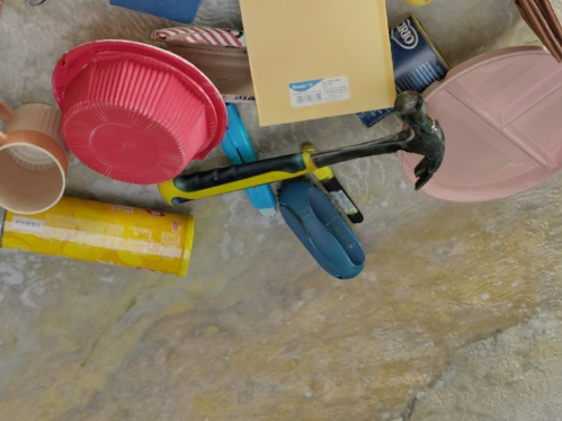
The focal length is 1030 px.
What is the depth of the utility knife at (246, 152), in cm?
116.5
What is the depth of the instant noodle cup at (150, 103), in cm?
107.1
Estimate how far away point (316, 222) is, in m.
1.14
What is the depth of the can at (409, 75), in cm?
109.4
